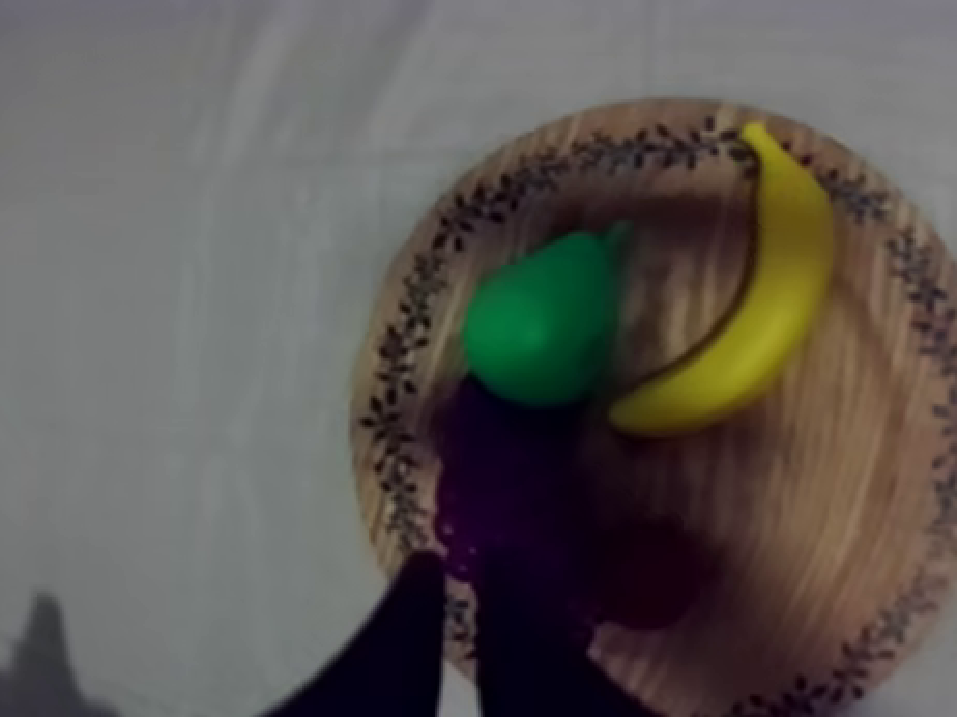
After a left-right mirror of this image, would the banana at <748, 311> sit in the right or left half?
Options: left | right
left

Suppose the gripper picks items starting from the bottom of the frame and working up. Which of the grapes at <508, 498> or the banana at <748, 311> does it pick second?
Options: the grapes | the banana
the banana

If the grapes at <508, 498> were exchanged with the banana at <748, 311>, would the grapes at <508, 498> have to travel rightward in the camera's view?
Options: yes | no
yes

